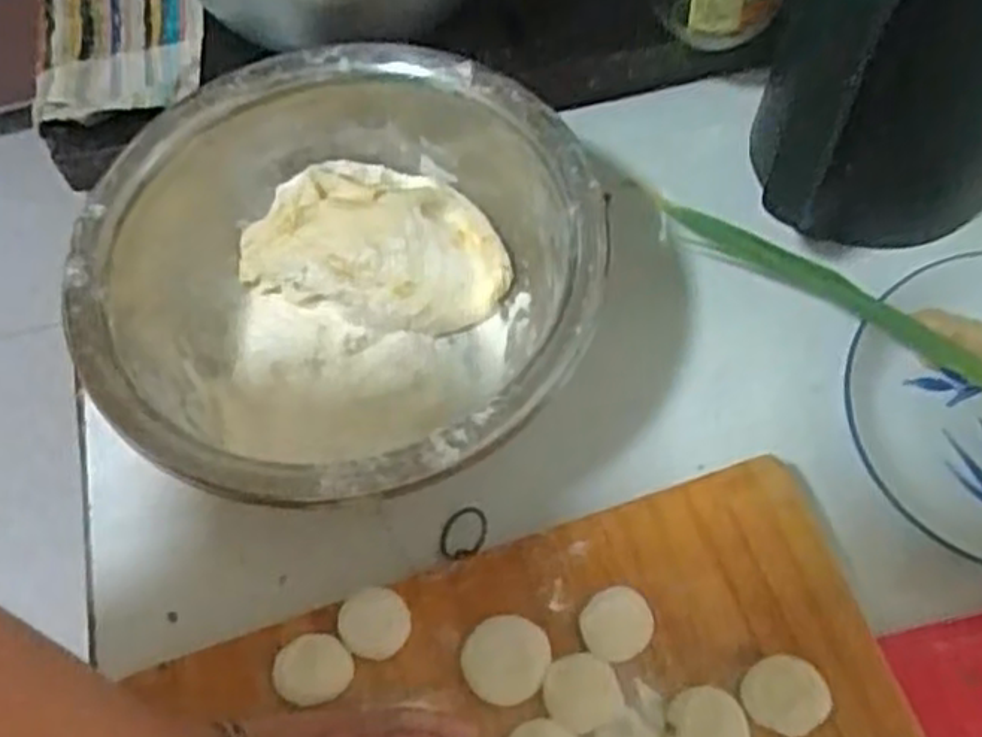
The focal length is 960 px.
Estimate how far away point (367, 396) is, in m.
0.474
